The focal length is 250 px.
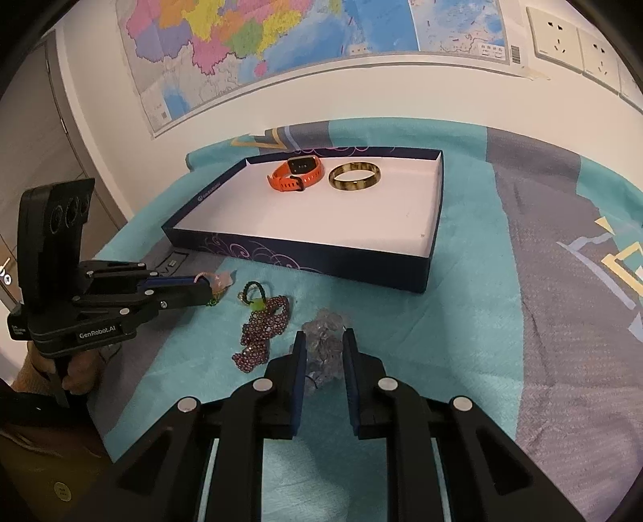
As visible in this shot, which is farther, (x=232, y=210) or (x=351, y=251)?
(x=232, y=210)

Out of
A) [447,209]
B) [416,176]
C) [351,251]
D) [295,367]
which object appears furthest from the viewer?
[416,176]

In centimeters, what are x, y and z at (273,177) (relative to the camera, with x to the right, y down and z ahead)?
(-6.5, -13.1, 29.8)

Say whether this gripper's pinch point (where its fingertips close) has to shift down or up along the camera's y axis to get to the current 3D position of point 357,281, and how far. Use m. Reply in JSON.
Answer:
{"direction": "up", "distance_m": 0.034}

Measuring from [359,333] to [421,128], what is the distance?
1.056 feet

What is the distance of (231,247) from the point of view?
0.693 ft

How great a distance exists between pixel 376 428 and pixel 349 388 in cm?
2.2

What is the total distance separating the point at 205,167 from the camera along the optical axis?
1.731 feet

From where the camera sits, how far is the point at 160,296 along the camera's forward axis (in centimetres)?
14.7

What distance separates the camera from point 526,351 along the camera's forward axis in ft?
0.344

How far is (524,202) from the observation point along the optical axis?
0.188 metres

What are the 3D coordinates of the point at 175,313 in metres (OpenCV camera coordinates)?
(-0.135, 0.033, 0.195)

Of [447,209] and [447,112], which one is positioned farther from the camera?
[447,112]

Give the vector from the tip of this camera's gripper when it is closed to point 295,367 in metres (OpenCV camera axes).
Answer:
(-0.011, -0.002, -0.039)

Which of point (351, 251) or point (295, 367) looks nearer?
point (295, 367)

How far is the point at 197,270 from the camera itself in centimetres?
23.0

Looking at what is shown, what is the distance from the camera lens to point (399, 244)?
7.42 inches

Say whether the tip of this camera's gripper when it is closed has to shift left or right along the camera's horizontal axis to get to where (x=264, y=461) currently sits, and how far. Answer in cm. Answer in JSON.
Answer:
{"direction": "left", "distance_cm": 3.2}

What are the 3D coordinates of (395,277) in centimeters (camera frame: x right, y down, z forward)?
(4.6, 0.0, 15.2)

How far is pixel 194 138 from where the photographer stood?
20.41 inches

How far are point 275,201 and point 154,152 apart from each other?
28.55 inches

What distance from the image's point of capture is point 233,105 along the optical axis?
40.7 cm

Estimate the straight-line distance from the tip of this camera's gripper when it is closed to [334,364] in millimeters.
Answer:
13

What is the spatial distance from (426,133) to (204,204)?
0.338m

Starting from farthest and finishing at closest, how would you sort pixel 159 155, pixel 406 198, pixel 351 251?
pixel 159 155, pixel 406 198, pixel 351 251

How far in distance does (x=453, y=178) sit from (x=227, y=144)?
0.471m

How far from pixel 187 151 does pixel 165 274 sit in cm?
53.2
